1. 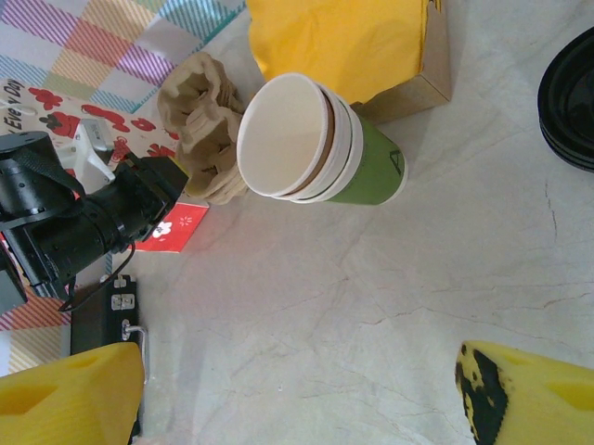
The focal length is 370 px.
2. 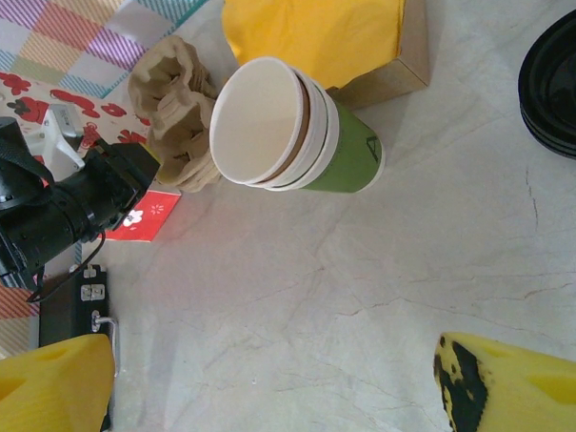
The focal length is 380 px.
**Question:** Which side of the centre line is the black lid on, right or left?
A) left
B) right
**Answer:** B) right

